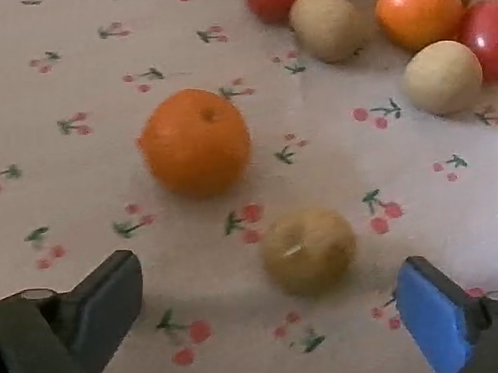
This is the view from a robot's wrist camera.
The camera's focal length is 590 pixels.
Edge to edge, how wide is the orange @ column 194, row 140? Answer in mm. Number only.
34
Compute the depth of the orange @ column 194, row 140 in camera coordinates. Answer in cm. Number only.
17.5
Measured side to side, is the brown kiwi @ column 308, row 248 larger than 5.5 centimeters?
no
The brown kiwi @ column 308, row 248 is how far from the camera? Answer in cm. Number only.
16.1
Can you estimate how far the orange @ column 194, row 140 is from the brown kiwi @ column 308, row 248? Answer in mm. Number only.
47
